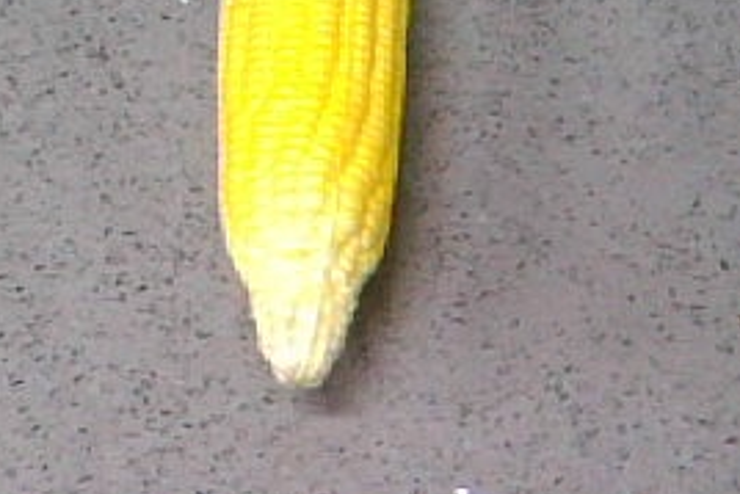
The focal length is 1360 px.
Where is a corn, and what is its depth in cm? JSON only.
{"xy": [313, 34], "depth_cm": 33.7}
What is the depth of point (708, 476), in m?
0.314
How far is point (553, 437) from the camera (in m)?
0.321
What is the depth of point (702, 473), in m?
0.315
